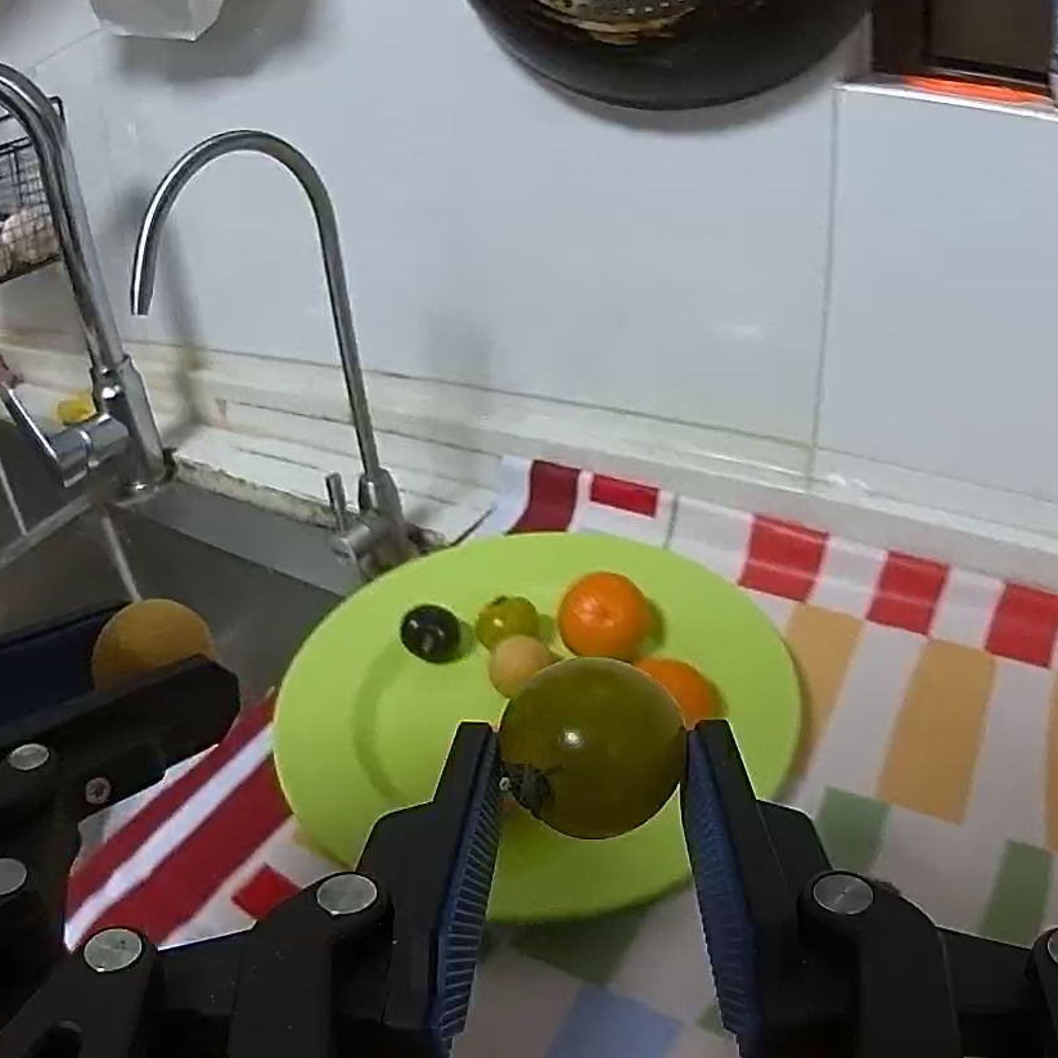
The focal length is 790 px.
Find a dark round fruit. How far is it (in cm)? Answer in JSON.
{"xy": [590, 735], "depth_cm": 10.9}
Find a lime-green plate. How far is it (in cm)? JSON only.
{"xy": [369, 717], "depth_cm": 32.5}
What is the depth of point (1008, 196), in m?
0.29
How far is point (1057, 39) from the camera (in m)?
0.26
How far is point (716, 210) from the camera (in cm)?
35.5
